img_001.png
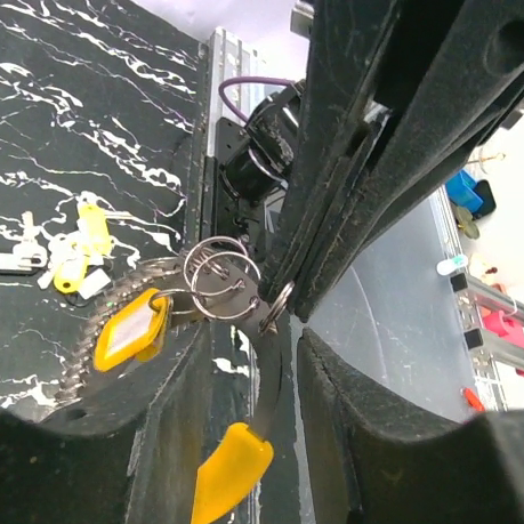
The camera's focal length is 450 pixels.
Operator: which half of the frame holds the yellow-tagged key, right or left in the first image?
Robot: left
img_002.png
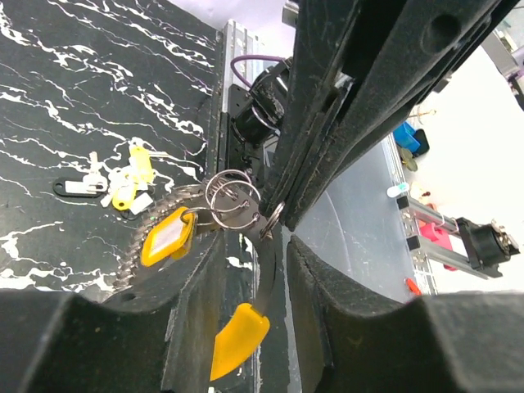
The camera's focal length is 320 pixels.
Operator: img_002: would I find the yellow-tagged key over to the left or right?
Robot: left
